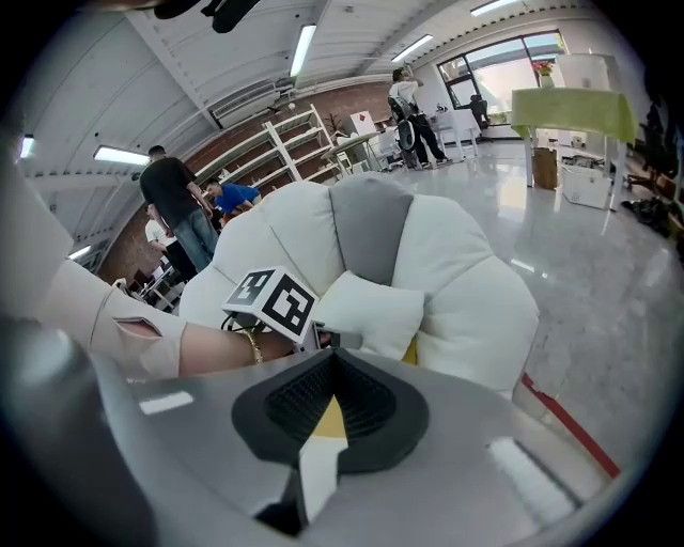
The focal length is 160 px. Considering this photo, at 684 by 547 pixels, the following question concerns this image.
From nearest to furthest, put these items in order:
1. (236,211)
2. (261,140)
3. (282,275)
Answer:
1. (282,275)
2. (236,211)
3. (261,140)

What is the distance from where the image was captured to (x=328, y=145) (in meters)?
2.89

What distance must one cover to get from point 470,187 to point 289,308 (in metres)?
1.80

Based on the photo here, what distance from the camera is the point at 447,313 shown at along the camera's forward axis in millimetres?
238

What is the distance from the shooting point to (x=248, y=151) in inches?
108.08

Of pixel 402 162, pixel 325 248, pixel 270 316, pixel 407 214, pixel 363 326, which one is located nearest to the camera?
pixel 270 316

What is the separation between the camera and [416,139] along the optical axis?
197.9 centimetres

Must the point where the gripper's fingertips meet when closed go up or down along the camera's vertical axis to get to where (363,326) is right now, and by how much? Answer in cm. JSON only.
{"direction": "down", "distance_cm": 4.8}

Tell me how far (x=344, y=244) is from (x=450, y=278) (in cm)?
28.4

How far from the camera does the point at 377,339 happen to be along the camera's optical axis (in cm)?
25.3

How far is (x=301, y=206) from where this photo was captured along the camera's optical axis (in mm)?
450

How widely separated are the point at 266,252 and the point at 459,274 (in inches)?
18.85

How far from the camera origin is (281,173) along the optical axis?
124.06 inches

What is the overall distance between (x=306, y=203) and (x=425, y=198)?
0.33 m

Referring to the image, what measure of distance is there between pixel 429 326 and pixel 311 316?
8.49 inches

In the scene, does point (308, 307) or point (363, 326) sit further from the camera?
point (363, 326)

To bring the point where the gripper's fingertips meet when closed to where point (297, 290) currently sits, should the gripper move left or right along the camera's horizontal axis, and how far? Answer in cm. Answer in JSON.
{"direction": "left", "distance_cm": 4.2}

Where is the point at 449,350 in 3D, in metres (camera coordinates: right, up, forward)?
(0.172, -0.129, 0.212)

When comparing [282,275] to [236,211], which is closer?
[282,275]

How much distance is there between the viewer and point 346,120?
2912 millimetres

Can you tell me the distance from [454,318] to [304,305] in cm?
23.5

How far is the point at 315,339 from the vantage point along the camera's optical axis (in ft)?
0.67

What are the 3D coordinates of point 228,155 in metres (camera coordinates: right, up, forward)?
(-2.140, 2.183, 2.330)

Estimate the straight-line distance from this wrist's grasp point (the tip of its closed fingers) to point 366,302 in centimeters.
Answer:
20.6

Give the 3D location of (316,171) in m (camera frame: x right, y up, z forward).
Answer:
(-0.546, 2.282, 3.396)

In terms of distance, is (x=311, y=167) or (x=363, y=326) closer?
(x=363, y=326)

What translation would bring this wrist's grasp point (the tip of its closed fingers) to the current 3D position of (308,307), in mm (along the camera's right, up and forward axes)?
(-31, 9, 79)
